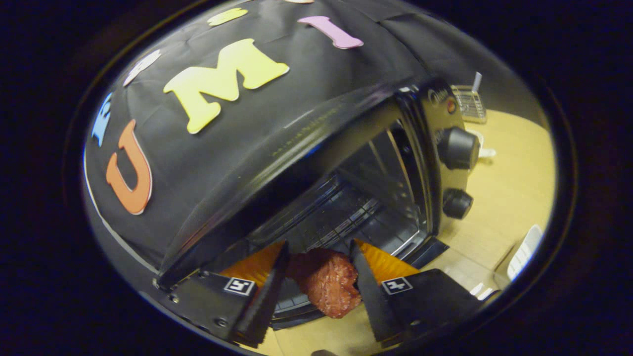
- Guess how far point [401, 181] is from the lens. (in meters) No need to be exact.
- Looks like 0.12 m.
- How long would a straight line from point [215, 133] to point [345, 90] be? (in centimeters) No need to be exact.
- It comes to 43 cm.
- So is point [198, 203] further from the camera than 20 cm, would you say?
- Yes
